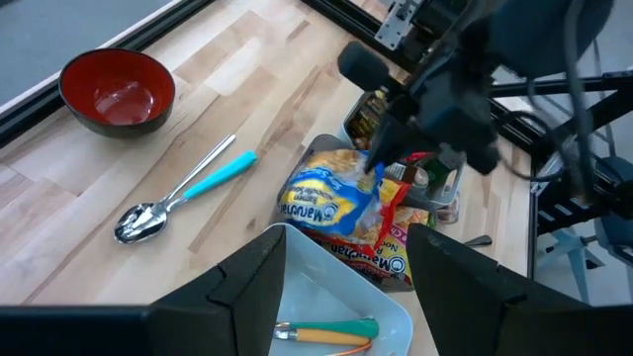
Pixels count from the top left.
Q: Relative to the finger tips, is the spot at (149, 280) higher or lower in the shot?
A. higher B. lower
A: B. lower
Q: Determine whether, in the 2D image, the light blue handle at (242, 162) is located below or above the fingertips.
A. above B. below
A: A. above
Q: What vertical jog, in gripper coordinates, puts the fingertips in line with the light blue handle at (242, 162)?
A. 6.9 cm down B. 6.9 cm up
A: A. 6.9 cm down
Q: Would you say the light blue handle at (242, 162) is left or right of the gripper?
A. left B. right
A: A. left
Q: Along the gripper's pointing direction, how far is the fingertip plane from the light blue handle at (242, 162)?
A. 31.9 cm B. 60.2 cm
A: A. 31.9 cm
